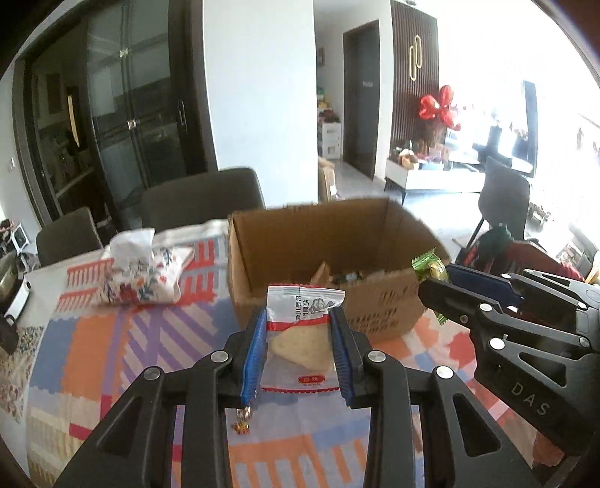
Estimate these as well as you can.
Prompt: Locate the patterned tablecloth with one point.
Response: column 113, row 357

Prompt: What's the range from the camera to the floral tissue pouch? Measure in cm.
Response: 33.8

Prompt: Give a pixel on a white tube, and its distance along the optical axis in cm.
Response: White tube not found.

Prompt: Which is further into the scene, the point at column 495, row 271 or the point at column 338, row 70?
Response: point at column 338, row 70

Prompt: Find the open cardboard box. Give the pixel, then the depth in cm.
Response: column 375, row 312, 22.7 centimetres

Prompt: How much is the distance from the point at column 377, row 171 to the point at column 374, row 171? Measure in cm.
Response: 6.7

